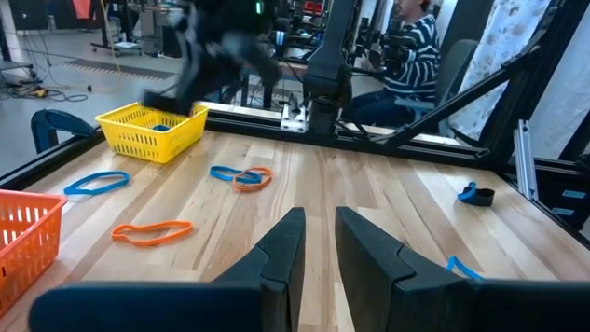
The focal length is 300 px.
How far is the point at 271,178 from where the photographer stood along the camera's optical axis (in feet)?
1.51

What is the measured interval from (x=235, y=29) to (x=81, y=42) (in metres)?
6.24

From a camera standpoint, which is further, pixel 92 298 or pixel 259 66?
pixel 259 66

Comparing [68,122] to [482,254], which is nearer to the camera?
[482,254]

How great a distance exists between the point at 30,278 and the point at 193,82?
0.22 metres

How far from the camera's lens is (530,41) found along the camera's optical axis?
524mm

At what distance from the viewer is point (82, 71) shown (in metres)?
4.06

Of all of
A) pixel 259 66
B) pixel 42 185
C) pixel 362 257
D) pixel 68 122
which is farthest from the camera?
pixel 68 122

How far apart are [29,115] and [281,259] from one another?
3.52 meters

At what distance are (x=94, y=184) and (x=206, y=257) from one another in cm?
19.9

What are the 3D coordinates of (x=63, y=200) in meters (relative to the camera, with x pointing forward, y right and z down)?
(0.256, -0.198, 0.029)

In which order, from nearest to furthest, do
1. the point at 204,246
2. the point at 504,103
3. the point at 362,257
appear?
the point at 362,257
the point at 204,246
the point at 504,103

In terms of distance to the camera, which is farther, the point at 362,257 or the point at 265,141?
the point at 265,141

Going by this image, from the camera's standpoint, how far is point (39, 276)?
0.25 metres

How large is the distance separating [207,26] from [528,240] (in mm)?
483

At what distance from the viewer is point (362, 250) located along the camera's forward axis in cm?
7.5

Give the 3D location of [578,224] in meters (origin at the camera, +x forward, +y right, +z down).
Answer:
(0.637, 0.607, 0.125)

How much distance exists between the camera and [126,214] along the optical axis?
0.34 m

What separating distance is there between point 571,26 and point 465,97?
0.18 m

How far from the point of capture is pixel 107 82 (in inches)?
149.08

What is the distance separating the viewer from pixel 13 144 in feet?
7.12

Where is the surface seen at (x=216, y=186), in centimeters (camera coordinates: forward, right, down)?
(41.9, -10.9, 2.8)

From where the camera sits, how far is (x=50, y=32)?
501.3 cm
